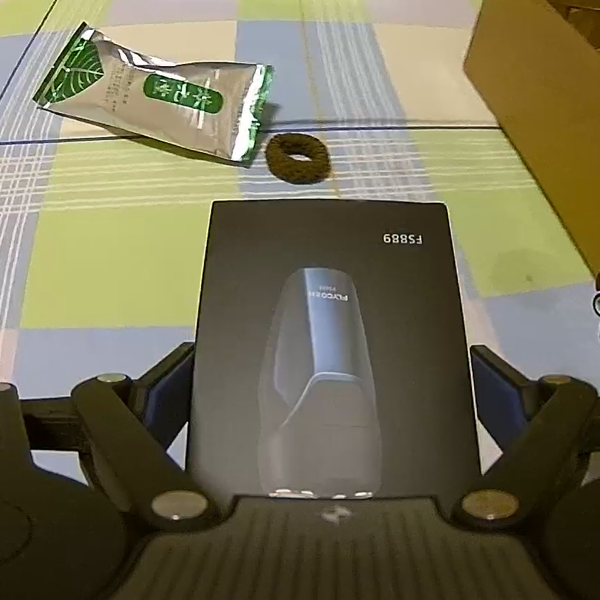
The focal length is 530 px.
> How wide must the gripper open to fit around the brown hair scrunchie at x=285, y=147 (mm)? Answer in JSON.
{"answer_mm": 46}
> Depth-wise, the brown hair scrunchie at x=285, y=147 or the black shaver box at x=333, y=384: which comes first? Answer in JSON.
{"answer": "black shaver box"}
